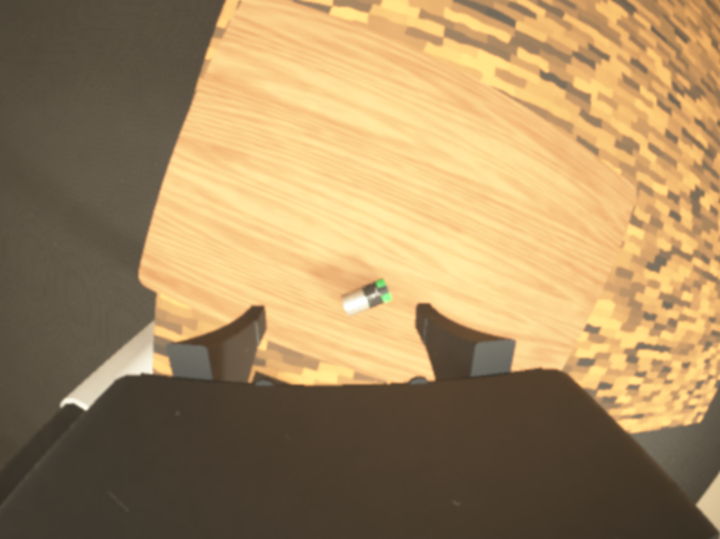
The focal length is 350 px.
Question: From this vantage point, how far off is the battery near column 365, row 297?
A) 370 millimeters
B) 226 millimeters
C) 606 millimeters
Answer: A)

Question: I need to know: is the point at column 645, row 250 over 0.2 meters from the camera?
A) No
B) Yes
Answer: B)

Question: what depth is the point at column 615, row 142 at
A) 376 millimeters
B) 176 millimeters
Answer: A)

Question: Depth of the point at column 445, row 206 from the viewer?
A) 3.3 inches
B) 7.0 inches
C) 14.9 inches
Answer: C)

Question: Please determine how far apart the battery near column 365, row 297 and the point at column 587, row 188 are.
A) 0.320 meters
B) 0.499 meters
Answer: A)

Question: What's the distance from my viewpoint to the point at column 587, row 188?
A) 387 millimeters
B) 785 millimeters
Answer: A)

